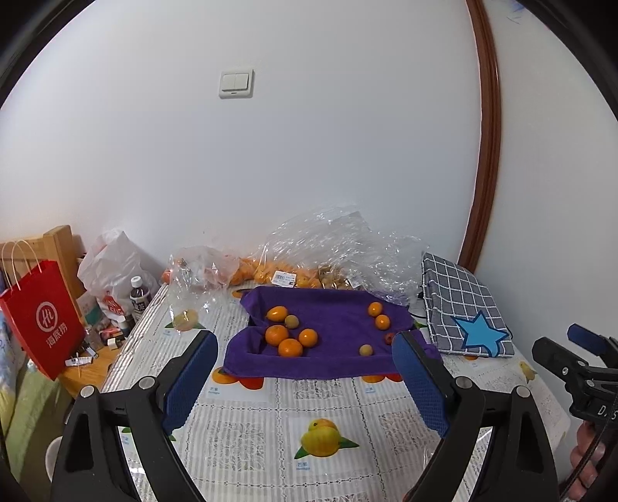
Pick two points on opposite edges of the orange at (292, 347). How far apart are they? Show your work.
Real size ≈ 4.0 cm
Edges: (278, 347), (302, 347)
Size in the image = 302 - 278 = 24 px
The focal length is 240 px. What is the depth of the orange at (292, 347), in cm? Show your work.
Depth = focal length * real size / size in the image = 240 * 4.0 / 24 = 40.0 cm
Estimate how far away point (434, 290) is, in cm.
53.1
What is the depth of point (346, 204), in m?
0.644
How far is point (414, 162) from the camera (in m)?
0.601
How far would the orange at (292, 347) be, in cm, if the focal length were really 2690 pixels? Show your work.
Depth = focal length * real size / size in the image = 2690 * 4.0 / 24 = 448.3 cm
